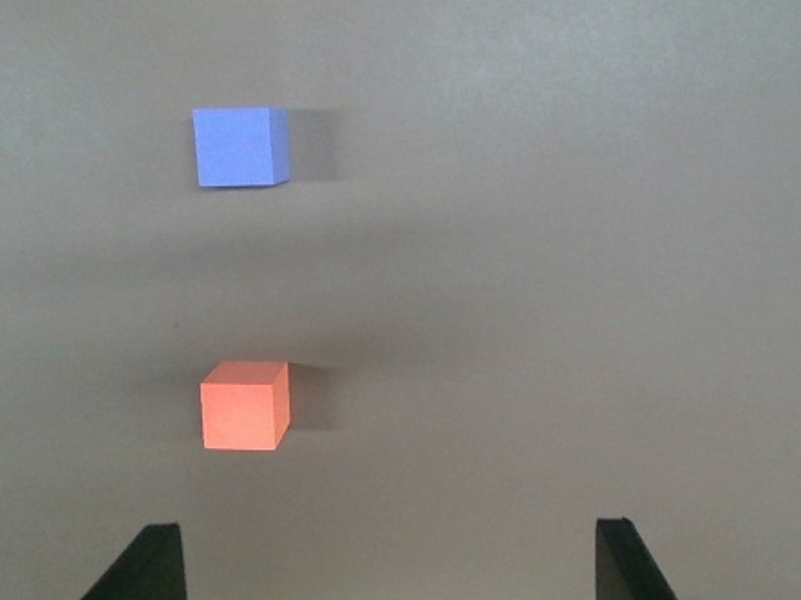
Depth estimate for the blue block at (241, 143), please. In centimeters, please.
That's 54.0 centimeters.
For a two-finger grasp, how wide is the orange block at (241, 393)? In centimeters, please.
About 7.2 centimeters across.
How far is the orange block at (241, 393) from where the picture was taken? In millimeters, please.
I'd estimate 595 millimeters.
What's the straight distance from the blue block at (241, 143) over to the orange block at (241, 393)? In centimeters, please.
~21.0 centimeters
